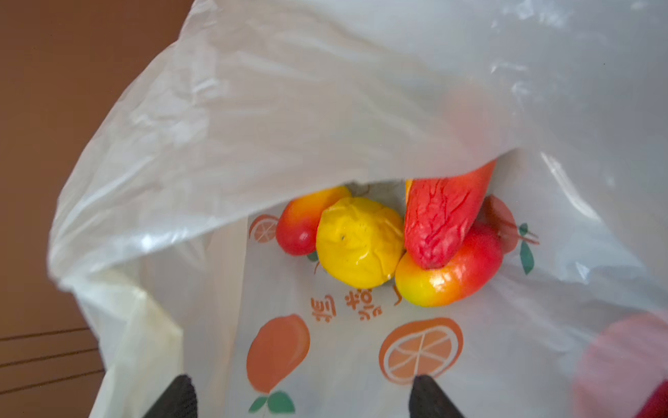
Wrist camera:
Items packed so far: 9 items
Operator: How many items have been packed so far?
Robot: A total of 9 items have been packed so far.
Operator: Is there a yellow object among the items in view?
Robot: Yes, there is.
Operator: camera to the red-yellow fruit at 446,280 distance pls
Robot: ~24.0 cm
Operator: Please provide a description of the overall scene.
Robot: A pale, translucent plastic bag lies open, revealing several fruit-like items in red and yellow. A brown surface is visible to the left, and the dark tips of a gripper appear at the bottom edge.
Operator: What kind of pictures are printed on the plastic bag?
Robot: The bag is printed with orange-coloured fruit, including sliced citrus, with some green leaves.
